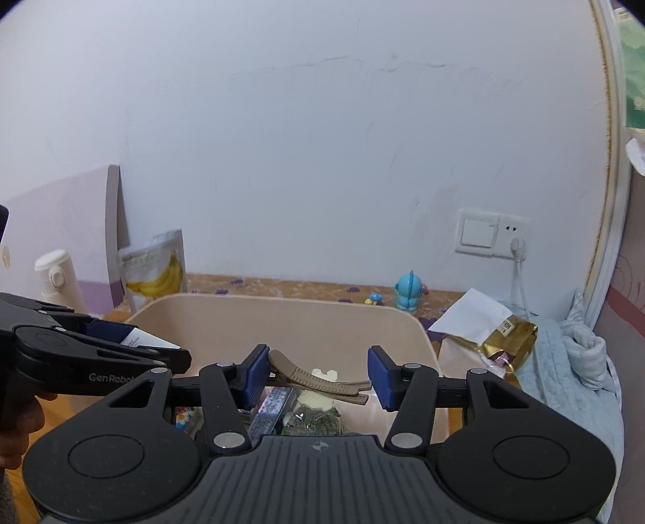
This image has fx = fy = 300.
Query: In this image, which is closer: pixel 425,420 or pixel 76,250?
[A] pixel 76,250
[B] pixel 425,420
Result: B
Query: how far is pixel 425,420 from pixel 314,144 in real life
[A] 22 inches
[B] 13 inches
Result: A
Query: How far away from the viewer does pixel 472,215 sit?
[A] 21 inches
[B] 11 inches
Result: A
